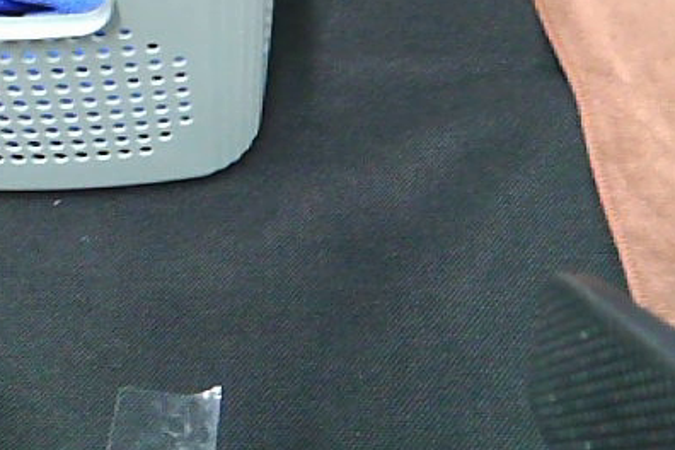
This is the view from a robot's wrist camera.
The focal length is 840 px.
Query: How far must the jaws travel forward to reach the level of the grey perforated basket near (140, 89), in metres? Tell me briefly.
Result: Close to 0.244 m.
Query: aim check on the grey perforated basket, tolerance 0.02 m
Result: no
